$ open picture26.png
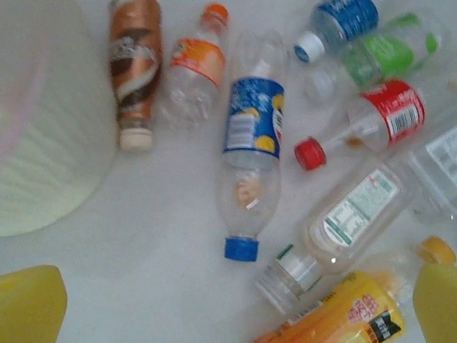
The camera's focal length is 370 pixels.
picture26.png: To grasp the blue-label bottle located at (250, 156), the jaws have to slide right.
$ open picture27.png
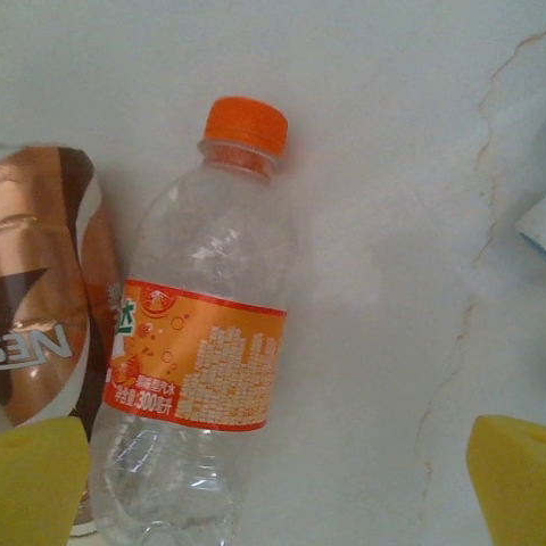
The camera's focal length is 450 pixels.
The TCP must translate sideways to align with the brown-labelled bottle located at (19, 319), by 9 centimetres to the left.
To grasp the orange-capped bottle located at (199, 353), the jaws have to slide left.
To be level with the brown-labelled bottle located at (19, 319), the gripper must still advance 6 centimetres.
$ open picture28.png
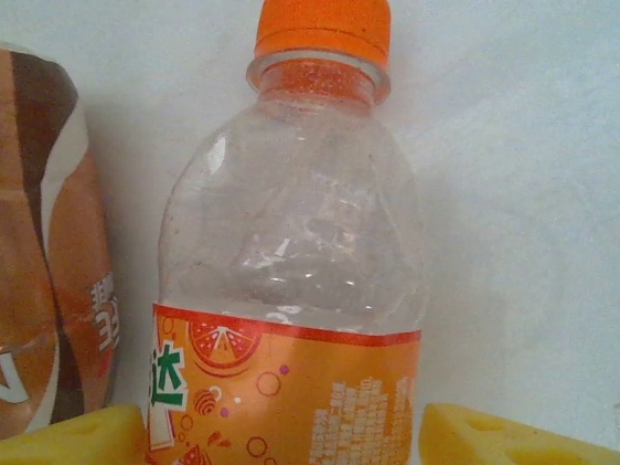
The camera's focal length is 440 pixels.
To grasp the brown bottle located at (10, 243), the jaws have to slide left.
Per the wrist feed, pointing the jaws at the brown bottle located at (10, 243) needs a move up.
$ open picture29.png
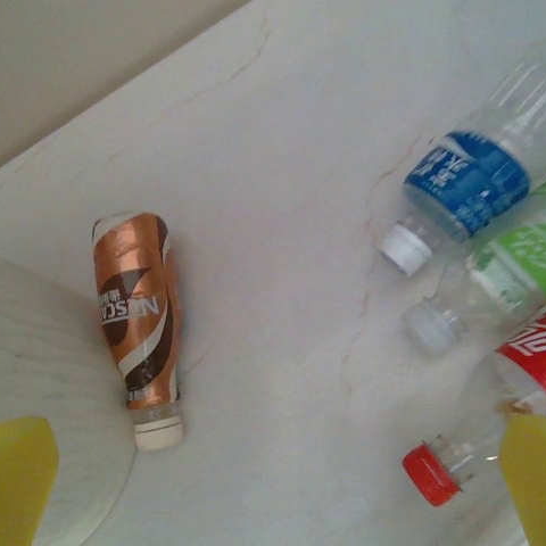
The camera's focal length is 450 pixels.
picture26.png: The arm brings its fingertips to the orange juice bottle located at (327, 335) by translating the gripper 7 centimetres to the right, 18 centimetres down and 13 centimetres forward.
